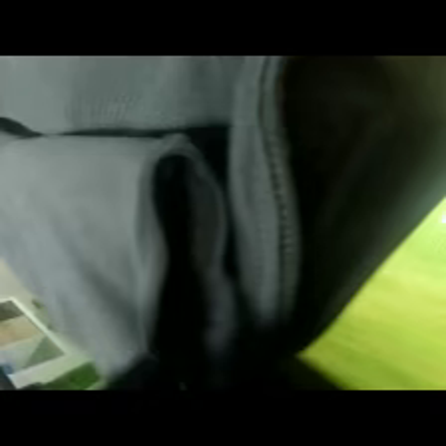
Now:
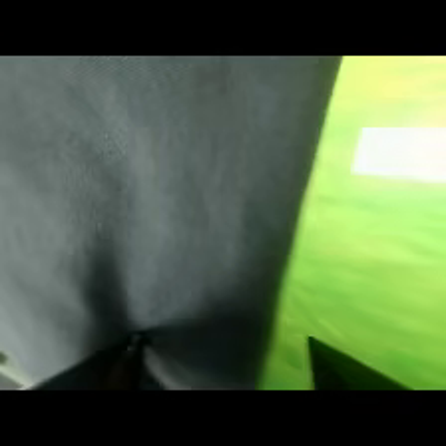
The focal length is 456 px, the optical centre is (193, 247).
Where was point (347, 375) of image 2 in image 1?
on the gripper
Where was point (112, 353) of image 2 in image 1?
on the gripper
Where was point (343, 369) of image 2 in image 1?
on the gripper
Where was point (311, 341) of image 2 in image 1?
on the gripper
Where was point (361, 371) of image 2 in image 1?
on the gripper
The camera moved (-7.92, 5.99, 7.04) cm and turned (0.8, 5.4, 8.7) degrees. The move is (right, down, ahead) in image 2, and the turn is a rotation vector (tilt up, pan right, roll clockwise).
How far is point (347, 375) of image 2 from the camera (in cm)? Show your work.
Match in image 1: it moves with the camera, so can't triangulate
Depth ≈ 12.6 cm
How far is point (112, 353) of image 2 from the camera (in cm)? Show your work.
Match in image 1: it moves with the camera, so can't triangulate
Depth ≈ 14.0 cm
